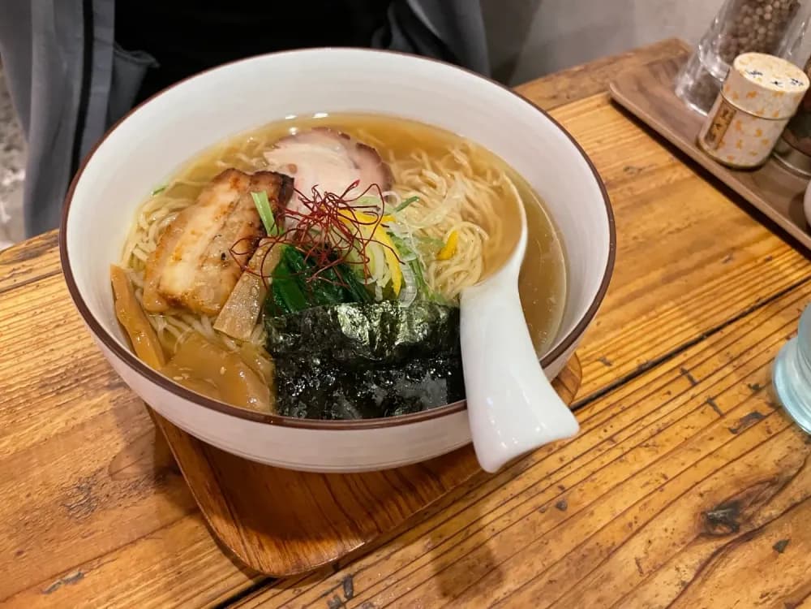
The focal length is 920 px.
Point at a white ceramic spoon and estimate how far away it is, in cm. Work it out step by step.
Pixel: (506, 371)
Edges: (516, 456), (521, 205)
Size in the image = √((521 - 516)² + (456 - 205)²) = 251 px
True size ≈ 8.0 cm
Depth = focal length · true size / size in the image = 920 · 8.0 / 251 = 29.3 cm
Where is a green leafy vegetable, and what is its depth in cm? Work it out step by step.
Pixel: (311, 286)
Edges: (271, 284), (365, 287)
Size in the image = √((365 - 271)² + (287 - 284)²) = 94 px
True size ≈ 3.8 cm
Depth = focal length · true size / size in the image = 920 · 3.8 / 94 = 37.2 cm
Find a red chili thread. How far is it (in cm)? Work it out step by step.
Pixel: (323, 234)
Edges: (233, 258), (383, 214)
Size in the image = √((383 - 233)² + (258 - 214)²) = 156 px
True size ≈ 6.6 cm
Depth = focal length · true size / size in the image = 920 · 6.6 / 156 = 38.9 cm
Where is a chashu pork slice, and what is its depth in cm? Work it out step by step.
Pixel: (210, 242)
Edges: (153, 312), (268, 172)
Size in the image = √((268 - 153)² + (312 - 172)²) = 181 px
True size ≈ 7.5 cm
Depth = focal length · true size / size in the image = 920 · 7.5 / 181 = 38.1 cm
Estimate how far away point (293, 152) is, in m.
0.444
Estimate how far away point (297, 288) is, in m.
0.370
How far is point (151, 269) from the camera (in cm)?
37.6
